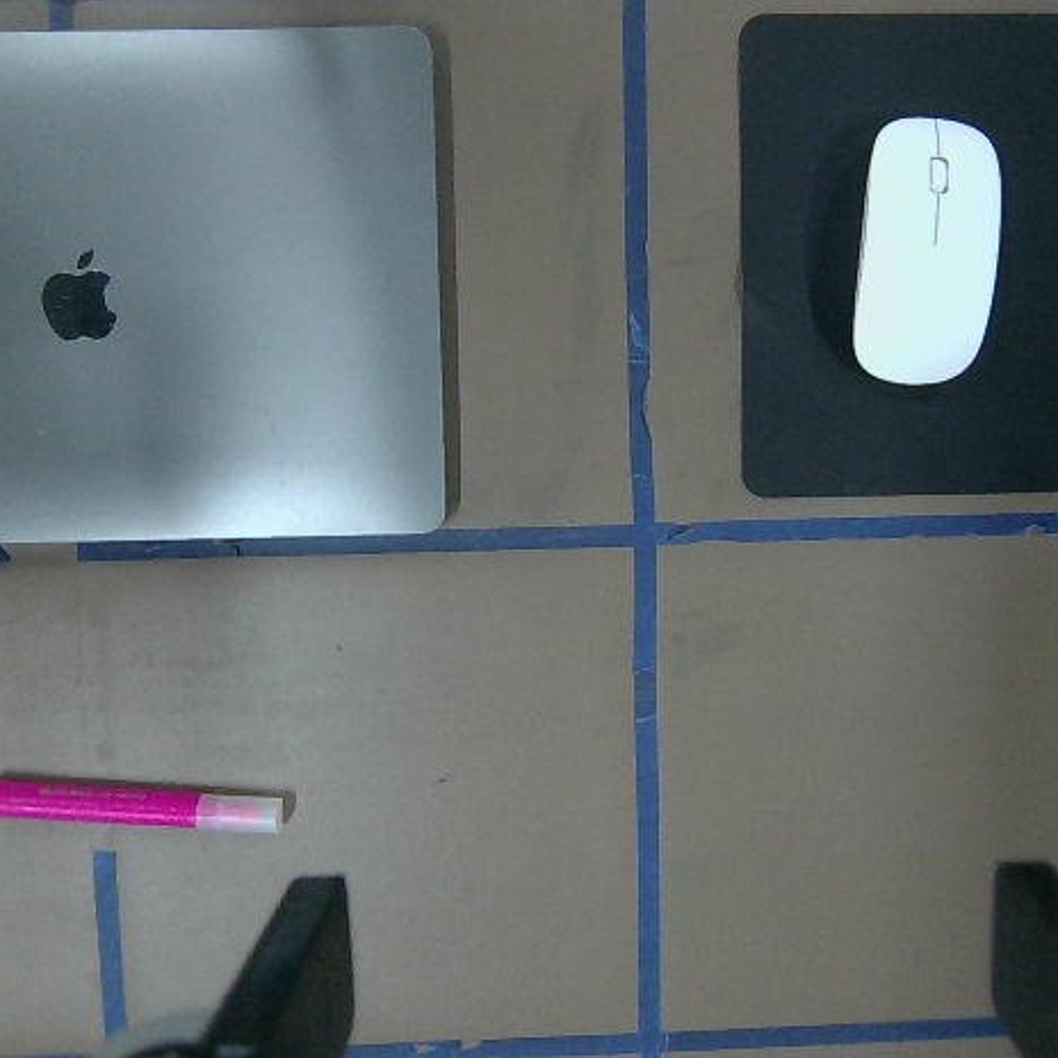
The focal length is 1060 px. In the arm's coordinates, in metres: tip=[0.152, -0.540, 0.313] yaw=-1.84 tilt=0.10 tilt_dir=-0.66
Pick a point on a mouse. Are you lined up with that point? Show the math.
Mouse: at (933, 185)
Going straight down, the gripper lands at: (589, 623)
Gap right in the picture: about 0.146 m
Gap up in the picture: about 0.185 m
Picture right, in the arm's axes = (cos(yaw), sin(yaw)) = (cos(-1.84), sin(-1.84)) = (-0.266, -0.964)
Picture up, in the arm's axes = (-sin(yaw), cos(yaw)) = (0.964, -0.266)
Move = gap right * picture right + gap up * picture up = 0.146 * (-0.266, -0.964) + 0.185 * (0.964, -0.266) = (0.140, -0.190) m
Target = tip + move = (0.152, -0.540) + (0.140, -0.190) = (0.292, -0.730) m
Length of the move = sqrt(0.140^2 + (-0.190)^2) = 0.236 m
Lined up (within 0.02 m)? 0.236 >= 0.02, so no
